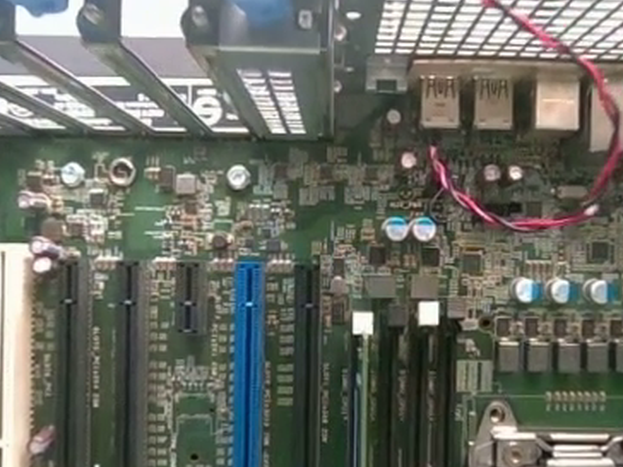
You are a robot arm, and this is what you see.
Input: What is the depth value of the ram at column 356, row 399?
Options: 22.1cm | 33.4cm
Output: 22.1cm
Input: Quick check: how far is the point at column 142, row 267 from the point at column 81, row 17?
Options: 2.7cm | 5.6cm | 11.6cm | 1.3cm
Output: 11.6cm
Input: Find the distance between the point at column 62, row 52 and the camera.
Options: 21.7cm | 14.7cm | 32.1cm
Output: 14.7cm
